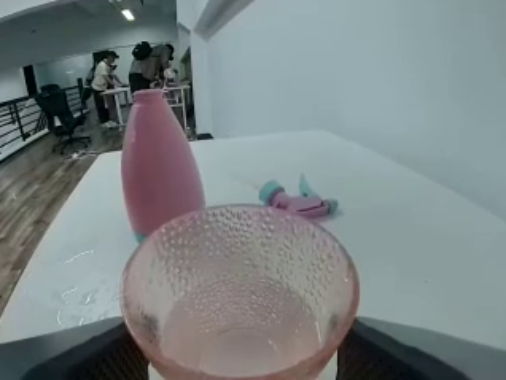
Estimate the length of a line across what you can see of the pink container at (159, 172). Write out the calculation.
Real size ≈ 6.9 cm
Opposite edges: (121, 169), (192, 151)
Size in pixels = √((192 - 121)² + (169 - 151)²) = 73 px
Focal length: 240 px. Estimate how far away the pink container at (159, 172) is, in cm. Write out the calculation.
Depth = focal length × real size / size in pixels = 240 × 6.9 / 73 = 22.7 cm
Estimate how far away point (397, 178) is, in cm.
37.6
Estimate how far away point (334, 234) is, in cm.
25.4
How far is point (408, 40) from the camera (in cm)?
38.0
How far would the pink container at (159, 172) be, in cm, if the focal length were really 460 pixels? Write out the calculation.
Depth = focal length × real size / size in pixels = 460 × 6.9 / 73 = 43.5 cm
